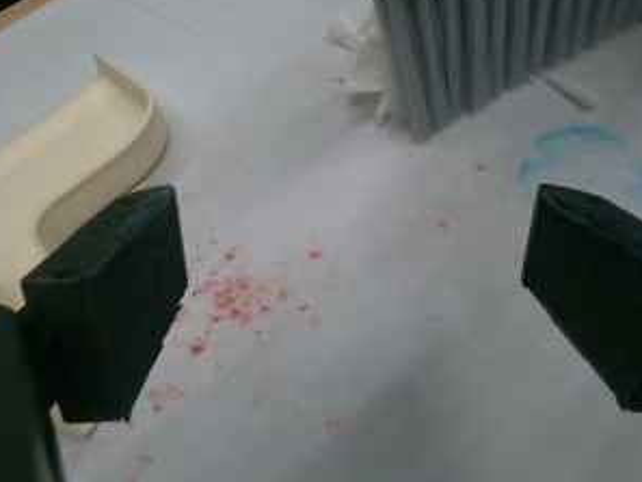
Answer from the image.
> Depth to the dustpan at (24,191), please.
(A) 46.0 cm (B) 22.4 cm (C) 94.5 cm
B
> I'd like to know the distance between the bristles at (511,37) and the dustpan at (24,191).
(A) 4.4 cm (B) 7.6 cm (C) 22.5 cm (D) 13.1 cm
C
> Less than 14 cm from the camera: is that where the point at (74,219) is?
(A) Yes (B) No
B
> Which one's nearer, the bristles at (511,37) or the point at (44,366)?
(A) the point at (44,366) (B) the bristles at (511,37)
A
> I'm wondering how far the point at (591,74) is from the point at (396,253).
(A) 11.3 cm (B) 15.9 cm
A
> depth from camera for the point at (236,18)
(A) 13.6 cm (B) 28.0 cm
B
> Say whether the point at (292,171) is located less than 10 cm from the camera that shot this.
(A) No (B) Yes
A
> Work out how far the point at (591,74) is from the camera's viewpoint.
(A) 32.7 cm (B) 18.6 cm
B
